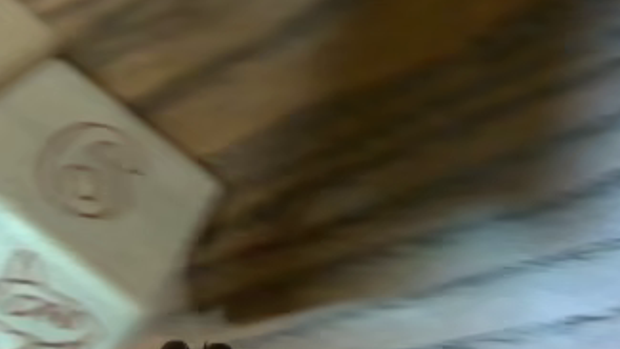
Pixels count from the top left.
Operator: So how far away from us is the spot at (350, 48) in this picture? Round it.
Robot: 8 centimeters
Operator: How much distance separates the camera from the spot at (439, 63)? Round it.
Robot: 8 centimeters
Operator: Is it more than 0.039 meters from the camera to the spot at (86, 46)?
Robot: Yes
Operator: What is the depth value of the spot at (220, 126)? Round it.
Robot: 9 centimeters
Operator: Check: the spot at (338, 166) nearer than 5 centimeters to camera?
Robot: No
